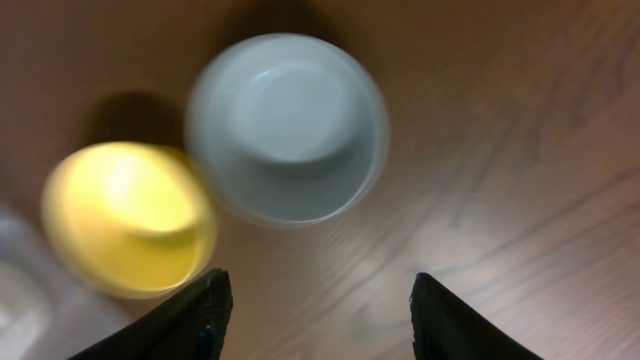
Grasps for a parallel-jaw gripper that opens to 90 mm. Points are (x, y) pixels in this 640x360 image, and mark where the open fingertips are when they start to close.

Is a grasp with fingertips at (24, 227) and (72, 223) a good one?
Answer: No

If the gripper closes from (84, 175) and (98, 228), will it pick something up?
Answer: No

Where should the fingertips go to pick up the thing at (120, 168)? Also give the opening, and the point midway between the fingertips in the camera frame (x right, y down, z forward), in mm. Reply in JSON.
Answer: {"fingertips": [[149, 222], [162, 297]], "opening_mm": 73, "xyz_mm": [-136, 70, 273]}

